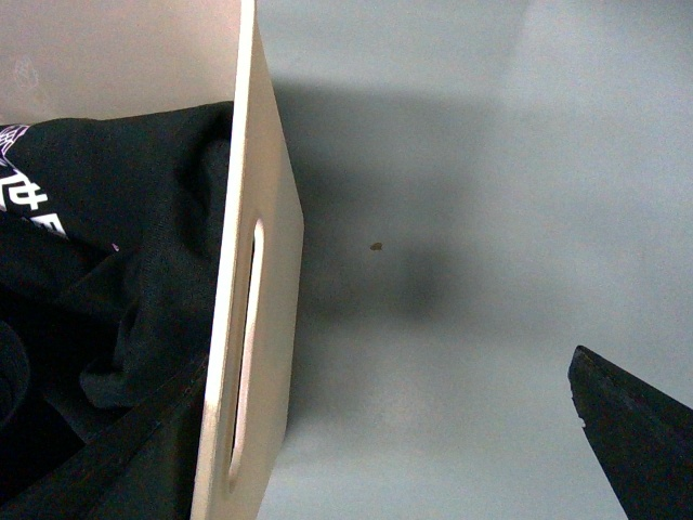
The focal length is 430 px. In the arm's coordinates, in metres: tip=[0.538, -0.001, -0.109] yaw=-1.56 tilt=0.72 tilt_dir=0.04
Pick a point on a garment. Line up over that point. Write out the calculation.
Garment: at (112, 205)
Spot straight below the gripper: (361, 355)
Error right in the picture ≈ -0.142 m
Error up in the picture ≈ 0.080 m
Picture right, in the arm's axes = (cos(yaw), sin(yaw)) = (cos(-1.56), sin(-1.56)) = (0.011, -1.000)
Picture up, in the arm's axes = (-sin(yaw), cos(yaw)) = (1.000, 0.011)
Move = error right × picture right + error up × picture up = -0.142 × (0.011, -1.000) + 0.080 × (1.000, 0.011) = (0.078, 0.143) m
New position = tip + move = (0.538, -0.001) + (0.078, 0.143) = (0.616, 0.142) m
Distance to move = √(0.078² + 0.143²) = 0.163 m
Already lined up (within 0.02 m)? 0.163 ≥ 0.02, so no
